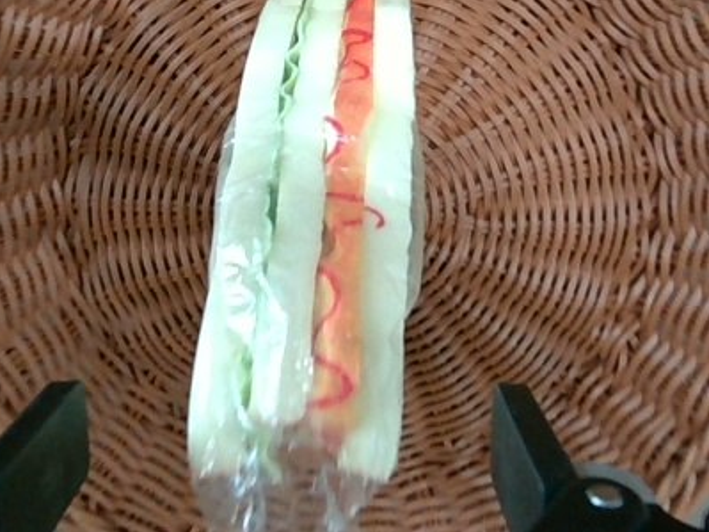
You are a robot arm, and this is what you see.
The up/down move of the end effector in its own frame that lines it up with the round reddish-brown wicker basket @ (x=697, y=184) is 3.5 centimeters up.
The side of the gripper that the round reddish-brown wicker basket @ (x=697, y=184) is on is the right.
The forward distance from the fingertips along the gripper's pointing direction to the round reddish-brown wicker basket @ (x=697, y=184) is 8.3 centimeters.
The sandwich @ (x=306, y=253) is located 3.4 centimeters from the end effector's fingertips.
